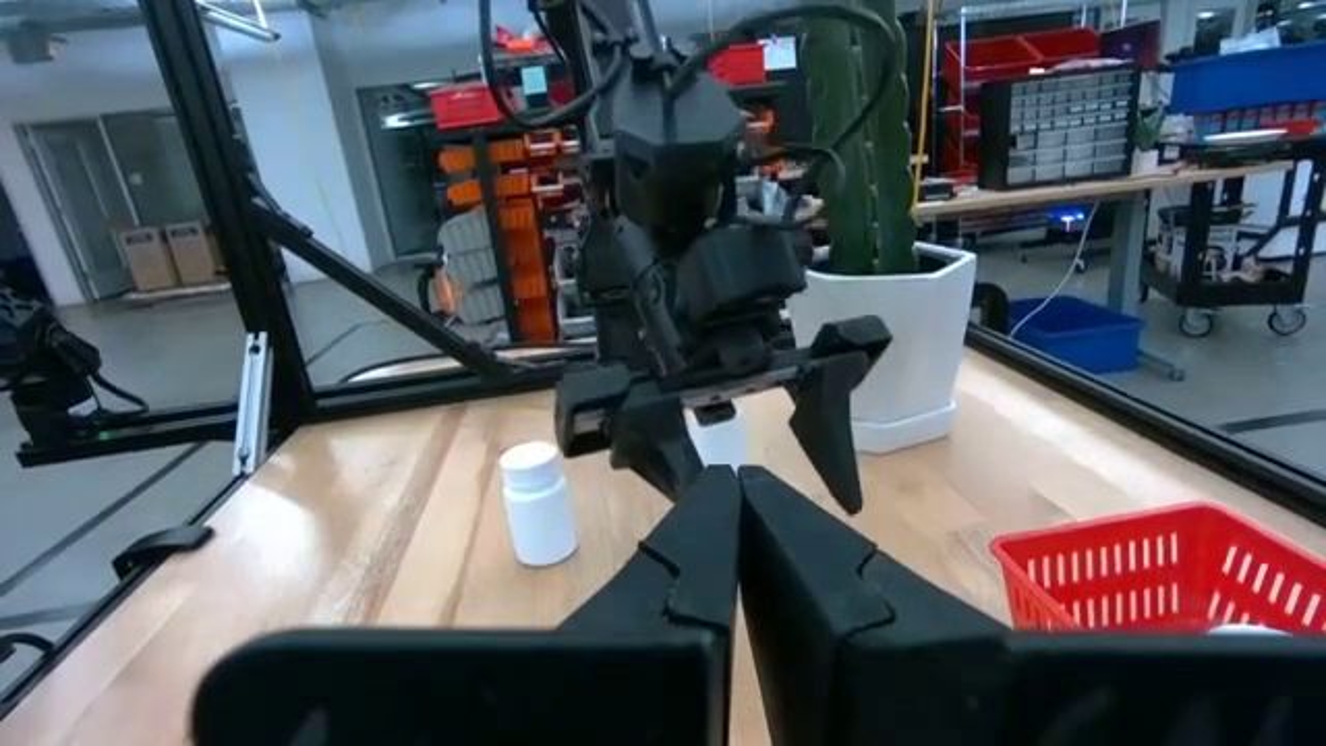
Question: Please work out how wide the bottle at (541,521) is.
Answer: approximately 0.04 m

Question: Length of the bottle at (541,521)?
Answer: approximately 0.08 m

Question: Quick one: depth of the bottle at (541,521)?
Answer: approximately 0.42 m

